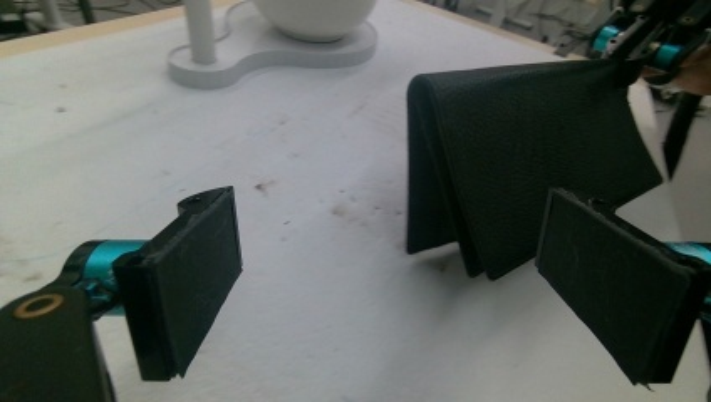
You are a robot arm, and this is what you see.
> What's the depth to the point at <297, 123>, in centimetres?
Roughly 28.7 centimetres.
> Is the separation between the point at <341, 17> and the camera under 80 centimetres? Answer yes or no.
yes
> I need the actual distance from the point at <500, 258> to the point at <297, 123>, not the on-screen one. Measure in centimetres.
Straight line: 18.4 centimetres.
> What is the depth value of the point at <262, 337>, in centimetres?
It's roughly 16.0 centimetres from the lens.
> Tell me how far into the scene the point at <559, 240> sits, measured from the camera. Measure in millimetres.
93 millimetres.
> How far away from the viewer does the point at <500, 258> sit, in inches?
It's about 6.9 inches away.
